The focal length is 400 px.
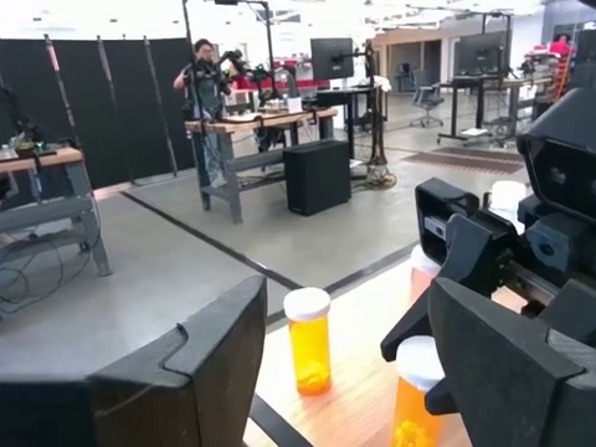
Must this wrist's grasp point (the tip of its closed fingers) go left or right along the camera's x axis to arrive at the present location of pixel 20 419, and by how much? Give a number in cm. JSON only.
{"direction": "left", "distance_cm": 4.0}

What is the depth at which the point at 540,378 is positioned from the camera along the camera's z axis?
6.1cm

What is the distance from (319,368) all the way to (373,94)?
178.00 inches

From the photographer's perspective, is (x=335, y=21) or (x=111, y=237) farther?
(x=335, y=21)

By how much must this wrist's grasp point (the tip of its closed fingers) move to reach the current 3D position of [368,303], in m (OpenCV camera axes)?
(0.043, 0.047, 0.223)

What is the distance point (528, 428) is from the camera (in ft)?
0.212

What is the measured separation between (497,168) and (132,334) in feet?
13.058

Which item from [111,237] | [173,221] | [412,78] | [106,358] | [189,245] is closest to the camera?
[106,358]

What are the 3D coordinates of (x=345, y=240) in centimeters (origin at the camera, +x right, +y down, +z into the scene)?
(35.4, 12.3, 294.7)

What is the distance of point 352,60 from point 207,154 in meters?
1.808

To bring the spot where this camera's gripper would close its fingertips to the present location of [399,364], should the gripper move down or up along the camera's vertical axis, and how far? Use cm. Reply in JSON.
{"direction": "down", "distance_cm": 4.2}

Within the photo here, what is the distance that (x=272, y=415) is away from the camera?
18.6 centimetres

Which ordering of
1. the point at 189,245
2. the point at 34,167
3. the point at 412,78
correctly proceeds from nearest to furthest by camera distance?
1. the point at 34,167
2. the point at 189,245
3. the point at 412,78

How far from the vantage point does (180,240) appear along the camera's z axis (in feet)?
10.464

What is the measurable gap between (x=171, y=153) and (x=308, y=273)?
315.8cm

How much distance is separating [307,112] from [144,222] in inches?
68.74

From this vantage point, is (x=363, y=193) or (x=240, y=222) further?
(x=363, y=193)

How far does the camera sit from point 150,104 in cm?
472.6

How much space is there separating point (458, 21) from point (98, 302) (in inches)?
204.98

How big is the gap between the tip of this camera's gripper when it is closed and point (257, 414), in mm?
111

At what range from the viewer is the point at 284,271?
2580mm

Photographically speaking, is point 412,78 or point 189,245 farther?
point 412,78

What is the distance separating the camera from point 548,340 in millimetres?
68

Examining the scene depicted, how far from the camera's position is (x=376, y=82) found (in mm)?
4378

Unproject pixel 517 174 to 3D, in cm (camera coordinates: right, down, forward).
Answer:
(230.1, -51.6, 409.1)

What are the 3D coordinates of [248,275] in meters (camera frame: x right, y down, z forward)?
(-0.306, 0.325, 2.561)

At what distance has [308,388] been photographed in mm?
239
